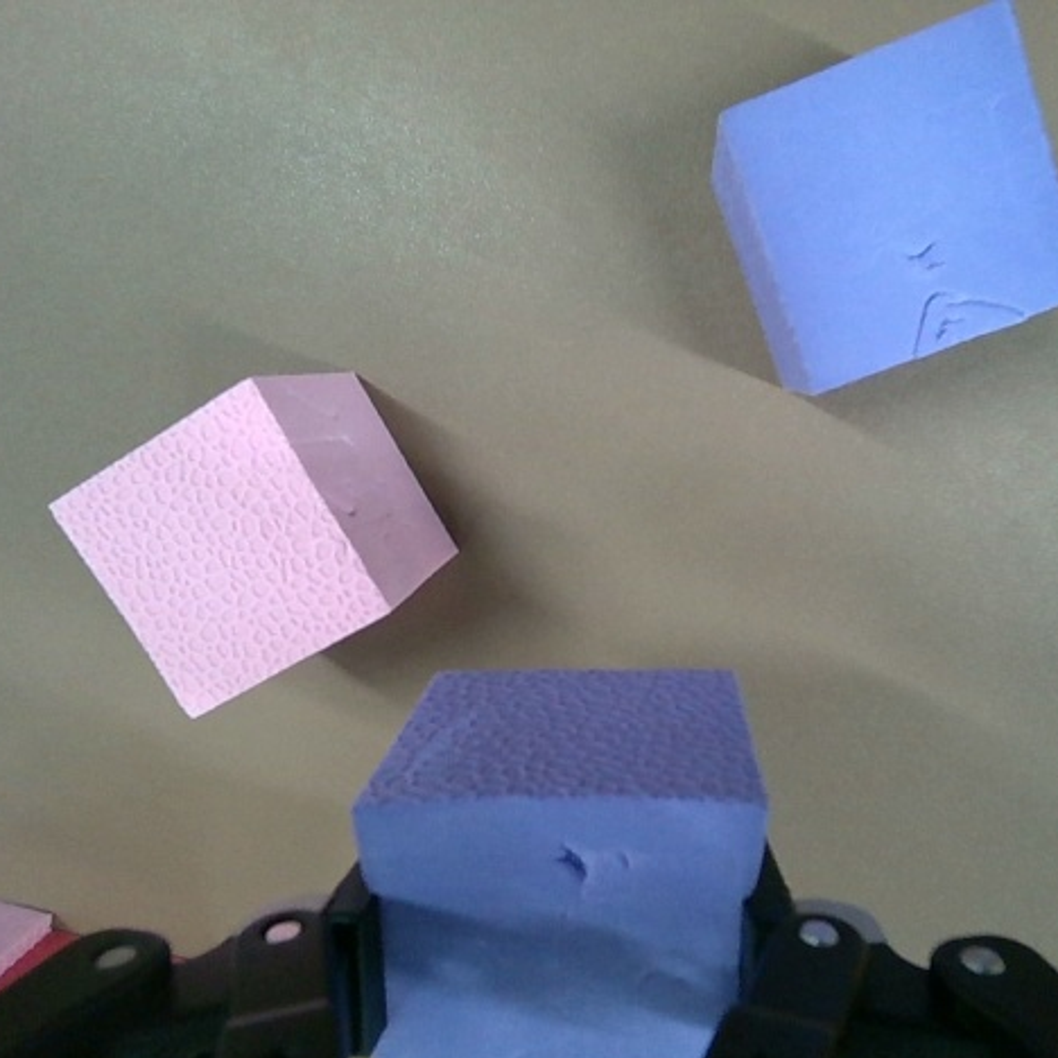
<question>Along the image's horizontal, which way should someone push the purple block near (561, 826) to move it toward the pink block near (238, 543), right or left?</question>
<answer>Left.</answer>
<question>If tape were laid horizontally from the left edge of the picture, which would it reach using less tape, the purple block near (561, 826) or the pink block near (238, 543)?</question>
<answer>The pink block.</answer>
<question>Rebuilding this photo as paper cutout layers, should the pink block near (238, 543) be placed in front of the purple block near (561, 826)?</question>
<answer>No.</answer>
